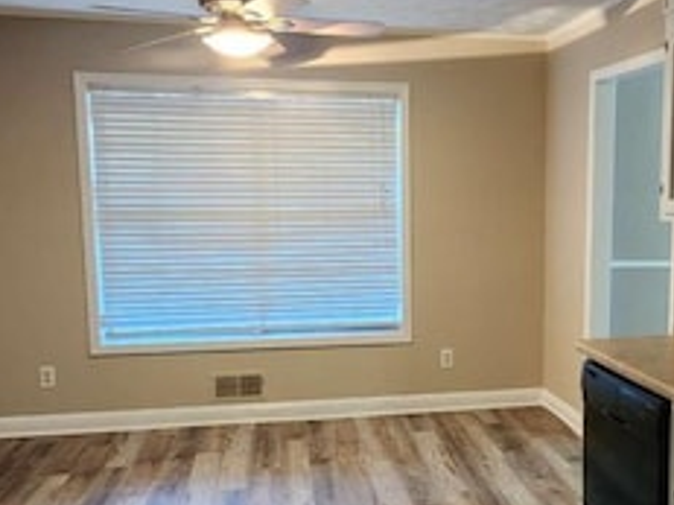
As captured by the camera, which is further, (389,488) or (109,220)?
(109,220)

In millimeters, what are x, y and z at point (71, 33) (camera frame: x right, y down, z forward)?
(-1398, -1178, 4475)

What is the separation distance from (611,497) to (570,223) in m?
2.29

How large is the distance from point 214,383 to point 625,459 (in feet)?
9.94

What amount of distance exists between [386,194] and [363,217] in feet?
0.67

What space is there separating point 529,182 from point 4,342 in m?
3.22

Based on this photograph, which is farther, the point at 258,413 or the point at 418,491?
the point at 258,413

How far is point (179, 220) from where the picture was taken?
15.2ft

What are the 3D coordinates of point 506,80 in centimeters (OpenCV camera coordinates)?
(107, -106, 464)

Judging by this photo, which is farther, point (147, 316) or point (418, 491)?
point (147, 316)

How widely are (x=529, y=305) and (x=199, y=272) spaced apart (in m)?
2.07

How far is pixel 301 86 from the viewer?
4586mm

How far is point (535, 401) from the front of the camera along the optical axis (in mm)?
4825

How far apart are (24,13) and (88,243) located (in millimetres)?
1260

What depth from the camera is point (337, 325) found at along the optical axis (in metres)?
4.78

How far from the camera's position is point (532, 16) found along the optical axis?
404cm

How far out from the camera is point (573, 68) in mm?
4240

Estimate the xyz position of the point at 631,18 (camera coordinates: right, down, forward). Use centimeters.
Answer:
(143, -112, 351)

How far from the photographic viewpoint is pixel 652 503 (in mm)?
1998

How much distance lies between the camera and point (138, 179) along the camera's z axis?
15.1ft

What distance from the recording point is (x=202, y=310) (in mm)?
4732
